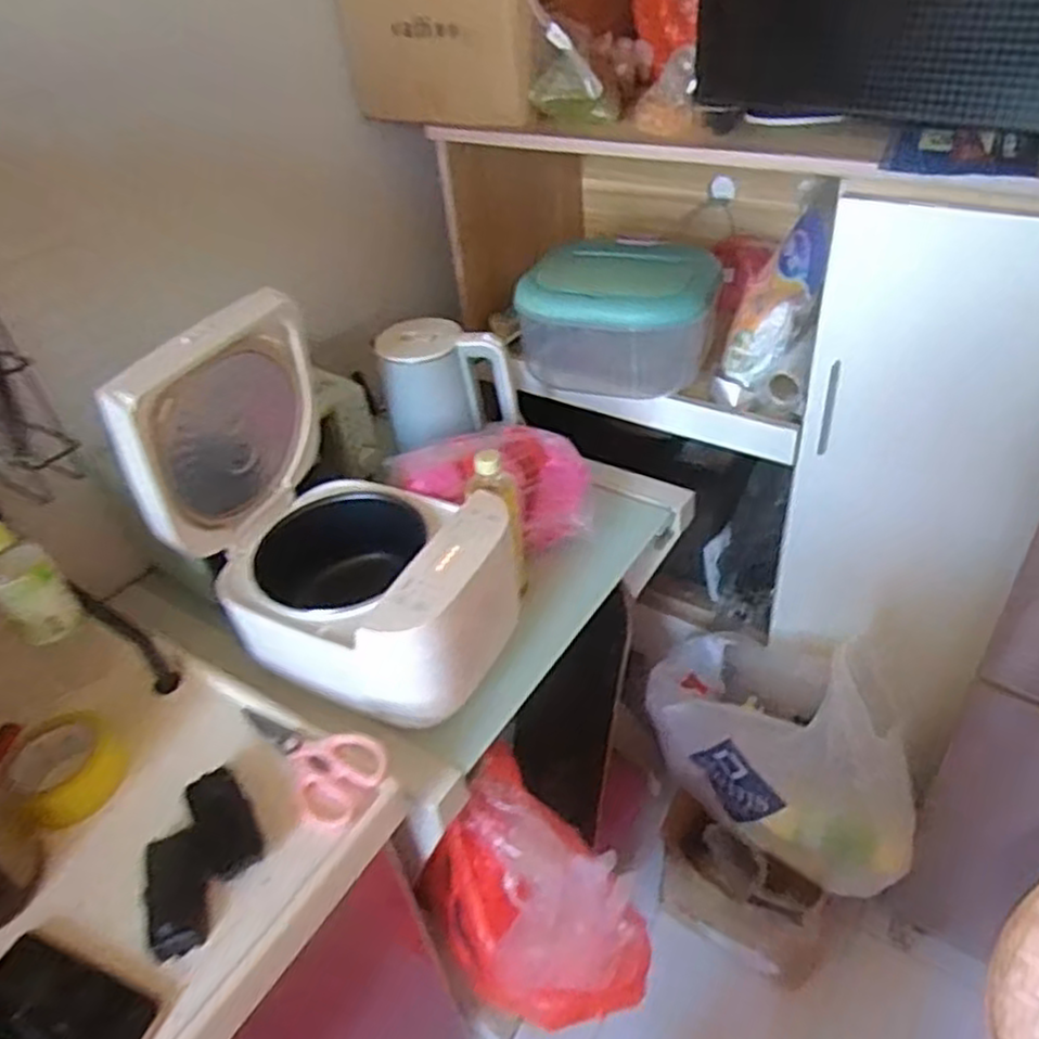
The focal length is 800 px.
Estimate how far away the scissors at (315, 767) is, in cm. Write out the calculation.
Edges: (249, 721), (386, 752)
Actual span across the line of sight ≈ 13.8 cm
Span in the image = sqrt((386 - 249)^2 + (752 - 721)^2) = 140 px
Depth = focal length * actual span / span in the image = 800 * 13.8 / 140 = 78.9 cm
